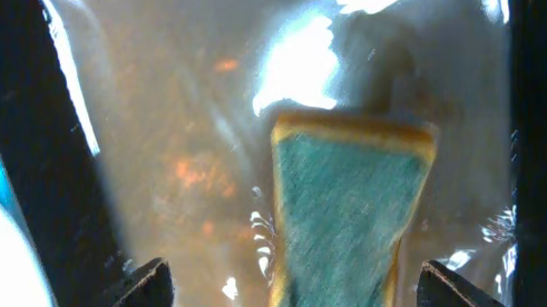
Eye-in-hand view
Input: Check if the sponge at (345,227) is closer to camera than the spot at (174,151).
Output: Yes
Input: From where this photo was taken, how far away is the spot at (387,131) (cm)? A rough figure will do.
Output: Looks like 13 cm.
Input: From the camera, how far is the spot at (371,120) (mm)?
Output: Approximately 134 mm.
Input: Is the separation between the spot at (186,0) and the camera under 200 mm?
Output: Yes
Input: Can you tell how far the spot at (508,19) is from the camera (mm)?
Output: Around 113 mm.
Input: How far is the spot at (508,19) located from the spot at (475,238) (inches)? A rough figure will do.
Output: About 3 in, straight-line.
